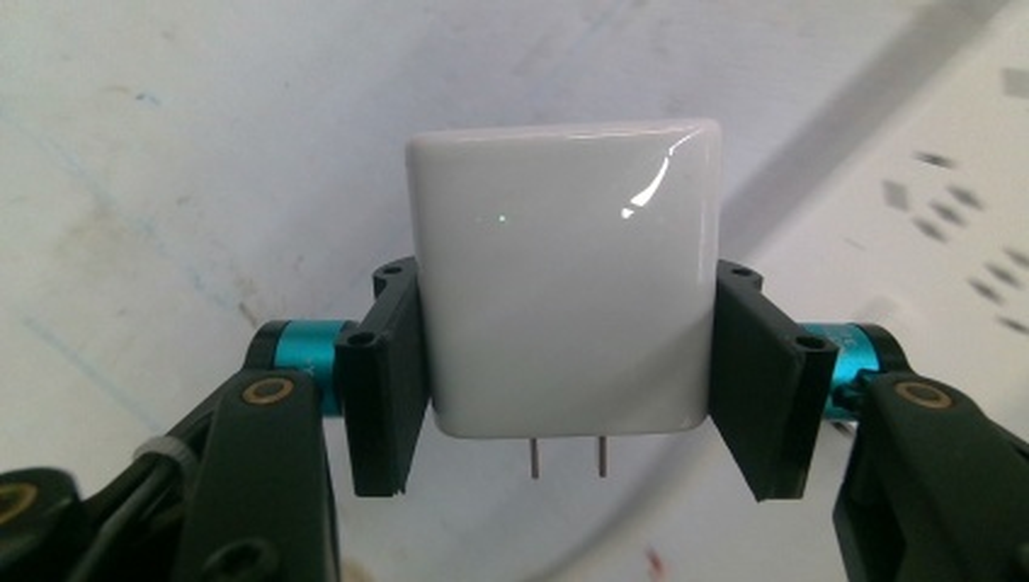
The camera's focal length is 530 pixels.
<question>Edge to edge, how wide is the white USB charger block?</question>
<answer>approximately 0.051m</answer>
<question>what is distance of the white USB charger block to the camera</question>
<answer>approximately 0.086m</answer>
